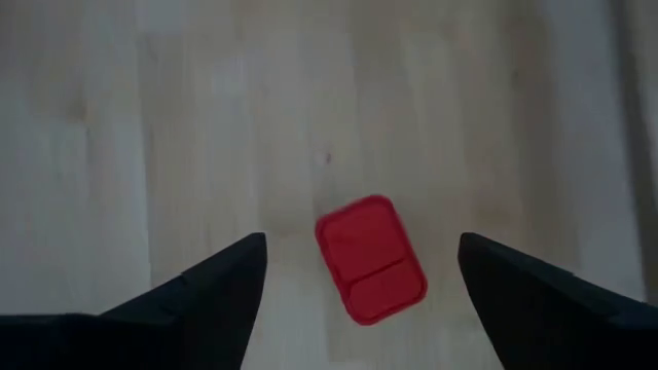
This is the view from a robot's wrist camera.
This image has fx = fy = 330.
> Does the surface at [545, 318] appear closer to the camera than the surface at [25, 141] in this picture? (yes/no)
yes
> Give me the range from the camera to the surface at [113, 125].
~0.262 metres
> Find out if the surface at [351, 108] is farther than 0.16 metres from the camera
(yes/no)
yes
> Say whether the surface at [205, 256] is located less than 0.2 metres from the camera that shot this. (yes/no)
no
